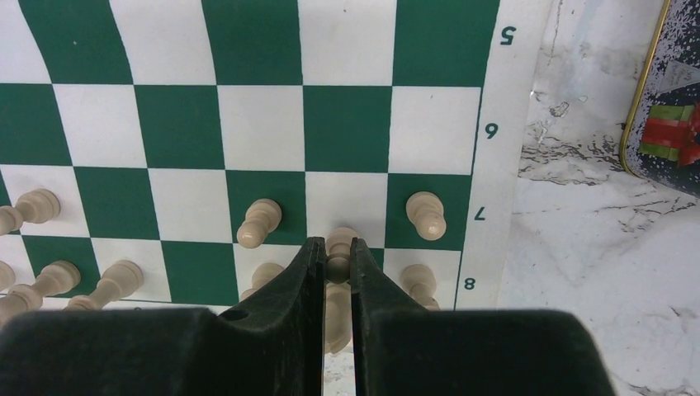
> What depth does the camera see point [552, 198] at? [inches] A rough figure will do. Digits only.
6
> how far point [634, 290] from point [460, 112]
[inches] A rough figure will do. Digits only.
5
> Distance of point [460, 112] from the lens? [inches] A rough figure will do. Digits only.
6
> Where along the depth axis is point [645, 182], counting from the camera? [inches] A rough figure will do. Digits only.
6
> Where along the depth axis is point [634, 290], counting from the camera? [inches] A rough figure will do. Digits only.
7
